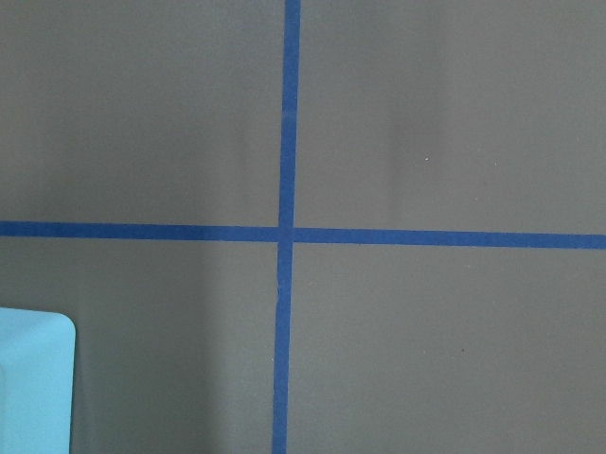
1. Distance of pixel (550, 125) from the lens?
12 in.
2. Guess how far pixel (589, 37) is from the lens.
11 in.
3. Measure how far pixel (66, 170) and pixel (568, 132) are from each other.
13 in.
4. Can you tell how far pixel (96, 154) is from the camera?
11 in.
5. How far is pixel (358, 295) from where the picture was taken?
12 in.
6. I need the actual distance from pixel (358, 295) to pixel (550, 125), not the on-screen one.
7 in.
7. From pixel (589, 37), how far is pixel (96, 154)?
13 in.
